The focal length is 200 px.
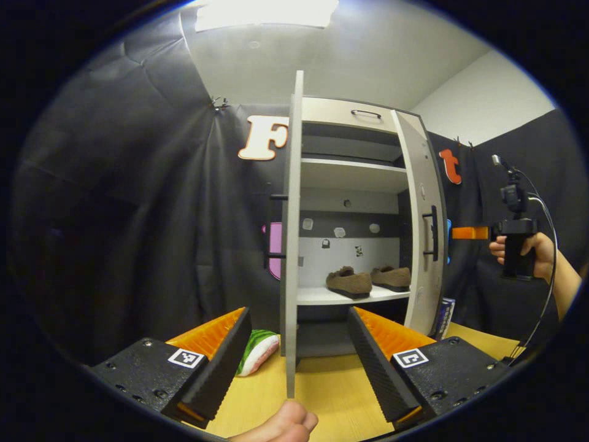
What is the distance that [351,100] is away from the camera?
22.97 inches

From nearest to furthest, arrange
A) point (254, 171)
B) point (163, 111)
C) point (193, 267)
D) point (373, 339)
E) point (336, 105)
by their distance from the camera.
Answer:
point (373, 339) < point (163, 111) < point (336, 105) < point (193, 267) < point (254, 171)

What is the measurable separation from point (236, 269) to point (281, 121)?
2.771ft

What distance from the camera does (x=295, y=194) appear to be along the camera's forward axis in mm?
255

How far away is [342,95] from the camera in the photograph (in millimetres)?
1582

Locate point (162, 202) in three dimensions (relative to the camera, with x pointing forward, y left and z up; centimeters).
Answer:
(56.9, 45.8, 7.5)

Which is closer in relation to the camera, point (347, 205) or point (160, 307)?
point (160, 307)

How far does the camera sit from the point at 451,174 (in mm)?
808

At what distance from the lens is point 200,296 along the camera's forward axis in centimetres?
71.2

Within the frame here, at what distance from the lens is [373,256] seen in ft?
2.485

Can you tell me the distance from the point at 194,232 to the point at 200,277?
21.5 cm

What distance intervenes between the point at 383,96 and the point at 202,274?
7.394ft

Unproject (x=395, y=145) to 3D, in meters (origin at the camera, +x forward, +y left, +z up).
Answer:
(0.634, -0.387, 0.335)

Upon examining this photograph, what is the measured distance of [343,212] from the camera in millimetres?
771

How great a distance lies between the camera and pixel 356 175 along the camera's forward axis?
0.630 metres

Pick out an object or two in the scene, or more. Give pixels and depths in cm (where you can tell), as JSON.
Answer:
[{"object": "white shoe cabinet", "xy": [350, 175], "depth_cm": 64.3}, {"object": "wooden table", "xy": [331, 393]}]

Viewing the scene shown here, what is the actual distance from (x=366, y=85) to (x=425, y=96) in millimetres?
650
